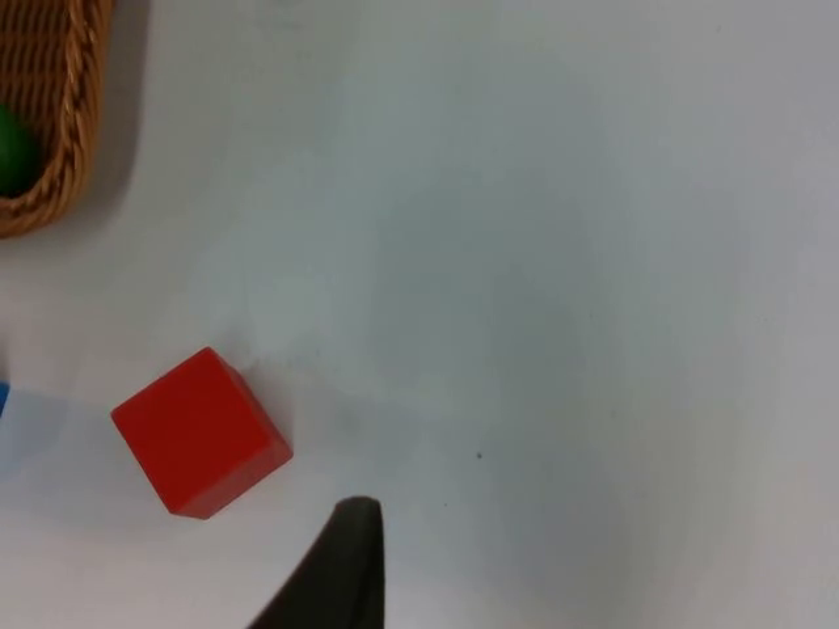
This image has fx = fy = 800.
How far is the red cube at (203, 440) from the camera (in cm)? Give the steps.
Physical size ~ 6.3 cm
Edges: (158, 377), (241, 493)
Apparent size = sqrt((241 - 158)**2 + (493 - 377)**2) = 143 px
Distance = focal length * physical size / apparent size = 800 * 6.3 / 143 = 35.2 cm
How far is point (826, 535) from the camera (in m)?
0.352
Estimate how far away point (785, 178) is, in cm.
40.1
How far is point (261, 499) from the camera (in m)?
0.363
